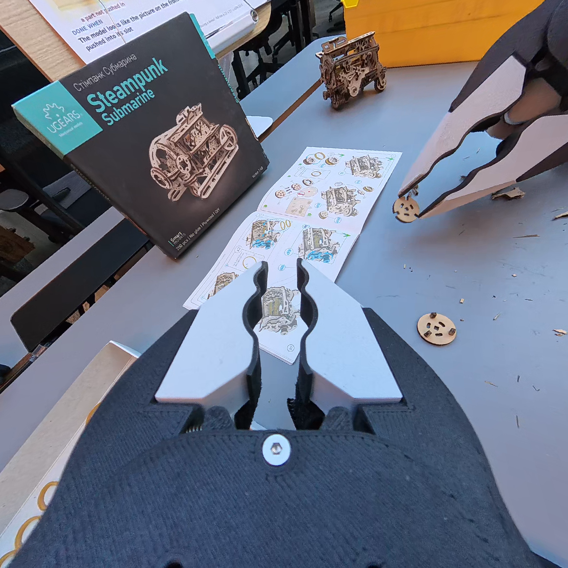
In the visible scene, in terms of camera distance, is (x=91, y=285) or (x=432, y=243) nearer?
(x=432, y=243)

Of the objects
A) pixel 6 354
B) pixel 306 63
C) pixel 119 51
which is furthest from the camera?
pixel 306 63

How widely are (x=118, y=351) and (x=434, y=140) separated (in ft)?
1.086

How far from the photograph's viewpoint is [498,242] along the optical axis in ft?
0.702

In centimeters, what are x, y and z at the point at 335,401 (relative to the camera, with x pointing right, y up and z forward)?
(1.4, -3.3, 6.7)

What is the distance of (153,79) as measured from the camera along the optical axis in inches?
9.29

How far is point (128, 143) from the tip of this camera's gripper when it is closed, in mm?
212

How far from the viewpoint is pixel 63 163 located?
885 millimetres

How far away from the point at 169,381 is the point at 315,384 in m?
0.042

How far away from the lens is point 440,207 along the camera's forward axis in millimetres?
201

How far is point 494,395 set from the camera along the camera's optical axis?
157 millimetres

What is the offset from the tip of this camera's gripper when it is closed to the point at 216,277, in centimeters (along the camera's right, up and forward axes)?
(-7.7, -0.7, 12.0)

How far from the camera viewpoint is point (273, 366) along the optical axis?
20.3 centimetres

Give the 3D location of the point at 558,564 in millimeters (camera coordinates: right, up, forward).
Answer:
(134, -136, 116)

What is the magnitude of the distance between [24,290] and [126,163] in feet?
0.940

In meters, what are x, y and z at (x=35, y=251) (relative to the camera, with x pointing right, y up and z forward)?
(-1.962, 0.260, 1.881)

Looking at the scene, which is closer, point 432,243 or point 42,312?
point 432,243

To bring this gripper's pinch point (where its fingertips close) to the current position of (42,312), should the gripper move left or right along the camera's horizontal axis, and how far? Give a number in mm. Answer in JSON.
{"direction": "left", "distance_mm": 318}

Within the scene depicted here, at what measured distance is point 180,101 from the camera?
10.06 inches

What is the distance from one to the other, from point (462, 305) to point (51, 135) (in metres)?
0.366

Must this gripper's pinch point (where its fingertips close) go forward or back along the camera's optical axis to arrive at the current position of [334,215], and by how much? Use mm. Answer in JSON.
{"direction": "forward", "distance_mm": 124}

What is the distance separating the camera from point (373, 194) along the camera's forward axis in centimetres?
27.8

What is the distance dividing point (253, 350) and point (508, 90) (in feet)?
0.791

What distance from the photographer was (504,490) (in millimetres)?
133

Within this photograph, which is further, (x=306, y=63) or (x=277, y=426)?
(x=306, y=63)

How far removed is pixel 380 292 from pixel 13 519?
346mm

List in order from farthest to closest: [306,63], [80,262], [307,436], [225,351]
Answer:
[306,63], [80,262], [225,351], [307,436]
